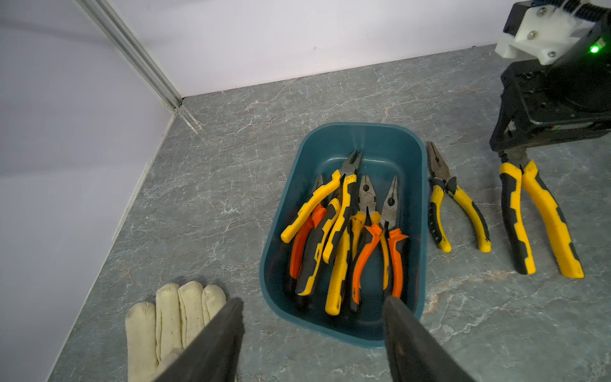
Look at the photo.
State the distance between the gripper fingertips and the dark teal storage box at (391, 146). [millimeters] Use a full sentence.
From the fingertips, the distance to the dark teal storage box comes to 272 mm.
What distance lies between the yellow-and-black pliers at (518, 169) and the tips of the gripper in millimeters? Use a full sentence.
The distance from the fingertips to the yellow-and-black pliers at (518, 169) is 274 mm.
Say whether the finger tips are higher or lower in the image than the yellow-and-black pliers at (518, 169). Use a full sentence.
In the image, the finger tips appear lower than the yellow-and-black pliers at (518, 169).
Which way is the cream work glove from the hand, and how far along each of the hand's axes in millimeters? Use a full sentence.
Your fingertips get to the cream work glove if you move the hand 191 mm left, 191 mm down and 110 mm forward.
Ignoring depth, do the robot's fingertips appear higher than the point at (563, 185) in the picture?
No.
